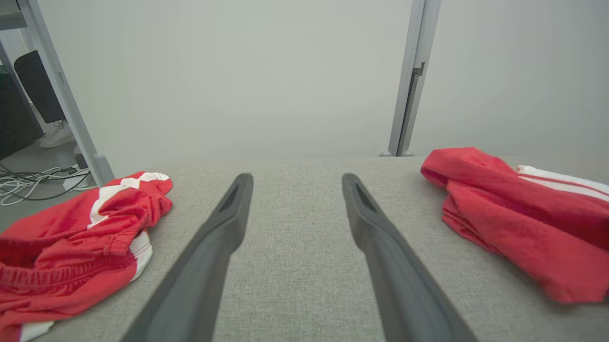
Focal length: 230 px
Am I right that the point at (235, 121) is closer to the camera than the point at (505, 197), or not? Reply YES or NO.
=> NO
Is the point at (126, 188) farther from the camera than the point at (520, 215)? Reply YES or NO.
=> YES
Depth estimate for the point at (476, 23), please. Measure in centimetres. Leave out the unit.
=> 55.0
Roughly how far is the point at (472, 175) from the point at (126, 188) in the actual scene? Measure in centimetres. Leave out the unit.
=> 41.3
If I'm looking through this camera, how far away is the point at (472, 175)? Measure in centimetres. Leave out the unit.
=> 25.4
